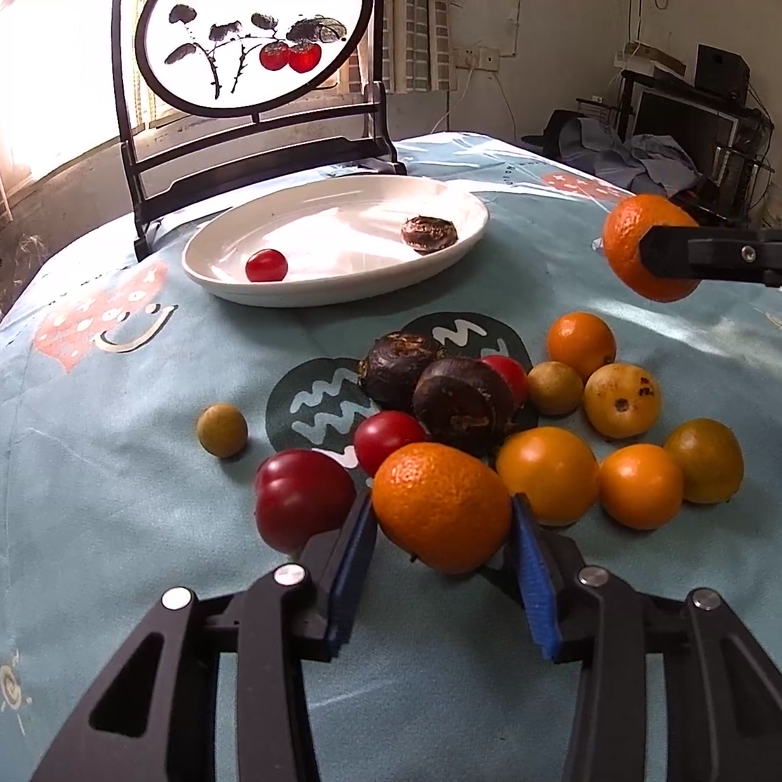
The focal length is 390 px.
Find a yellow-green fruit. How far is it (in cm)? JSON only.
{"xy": [223, 433], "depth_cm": 15.5}
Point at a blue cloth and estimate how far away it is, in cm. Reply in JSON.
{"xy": [410, 722], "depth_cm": 9.5}
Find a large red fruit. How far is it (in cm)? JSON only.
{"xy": [304, 491], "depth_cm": 12.1}
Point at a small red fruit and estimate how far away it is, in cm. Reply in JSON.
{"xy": [382, 433], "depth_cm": 14.9}
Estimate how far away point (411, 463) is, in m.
0.108
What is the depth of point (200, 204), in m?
0.433
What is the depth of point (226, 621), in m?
0.064
